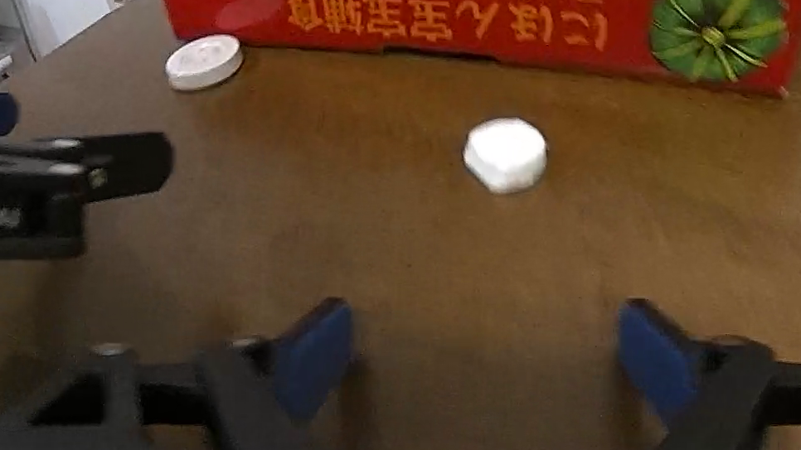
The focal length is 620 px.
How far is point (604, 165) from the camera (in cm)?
22.5
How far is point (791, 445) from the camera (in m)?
0.124
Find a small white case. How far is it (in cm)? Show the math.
Position in the image: (505, 156)
Edge pixels: (463, 156), (547, 156)
Span in pixels = 547 - 463 = 84 px
Actual span ≈ 3.1 cm
Distance = focal length * actual span / span in pixels = 620 * 3.1 / 84 = 22.9 cm
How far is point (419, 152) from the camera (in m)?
0.234
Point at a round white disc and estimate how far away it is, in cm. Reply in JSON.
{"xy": [205, 62], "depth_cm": 28.2}
